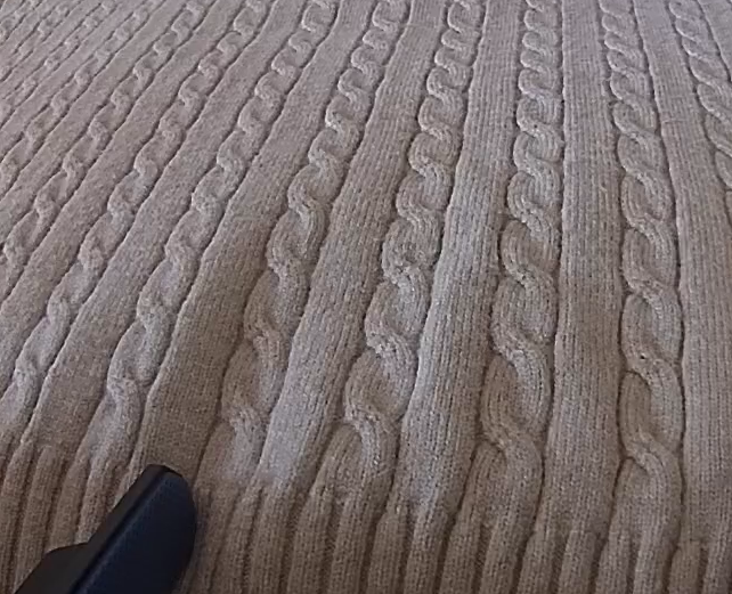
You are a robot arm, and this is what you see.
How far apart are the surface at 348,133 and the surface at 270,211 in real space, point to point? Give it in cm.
approximately 3.5 cm
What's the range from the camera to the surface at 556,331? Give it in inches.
approximately 5.0 in
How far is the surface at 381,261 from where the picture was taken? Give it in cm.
approximately 14.8 cm
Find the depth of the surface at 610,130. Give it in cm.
approximately 17.0 cm
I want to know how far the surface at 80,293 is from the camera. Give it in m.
approximately 0.152 m
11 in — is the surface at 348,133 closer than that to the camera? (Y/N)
Y
